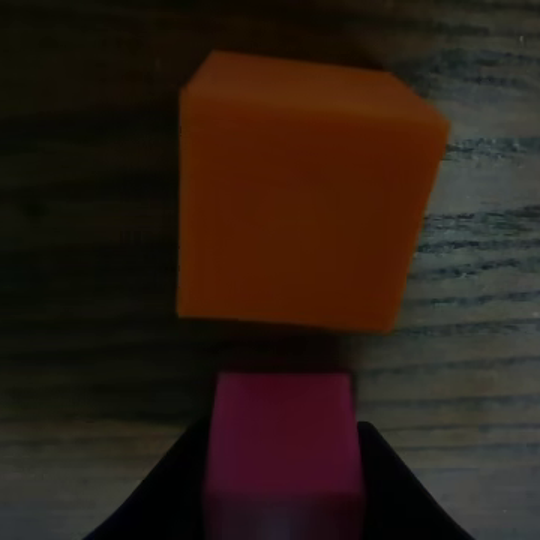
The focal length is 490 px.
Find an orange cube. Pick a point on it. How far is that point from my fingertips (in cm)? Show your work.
Where the fingertips would meet: at (277, 451), depth ≈ 9.6 cm
Orange cube: at (314, 140), depth ≈ 4.3 cm
Ahead = object depth - fingertip depth = 4.3 - 9.6 = -5.3 cm
Right of the fingertips ≈ 0.3 cm
Down from the fingertips ≈ -4.7 cm
Straight-line distance = sqrt(ahead^2 + right^2 + down^2) = sqrt((-5.3)^2 + 0.3^2 + (-4.7)^2) = 7.1 cm
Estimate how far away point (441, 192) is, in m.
0.077
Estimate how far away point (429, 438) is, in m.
0.107
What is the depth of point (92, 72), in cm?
6.7
